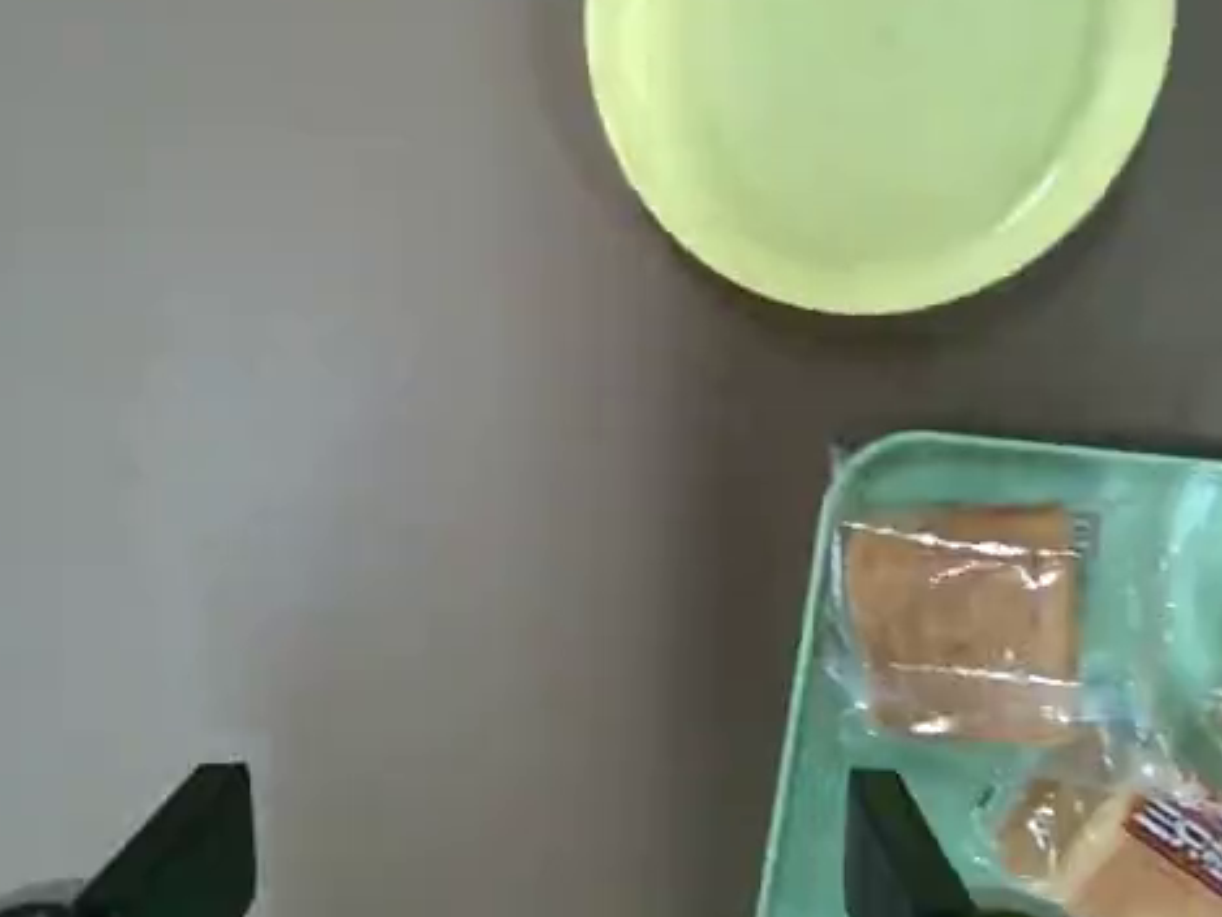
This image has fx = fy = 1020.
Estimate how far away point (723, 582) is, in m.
0.38
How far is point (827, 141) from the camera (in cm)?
34.2
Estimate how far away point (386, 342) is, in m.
0.36
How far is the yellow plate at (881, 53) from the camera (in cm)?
32.6
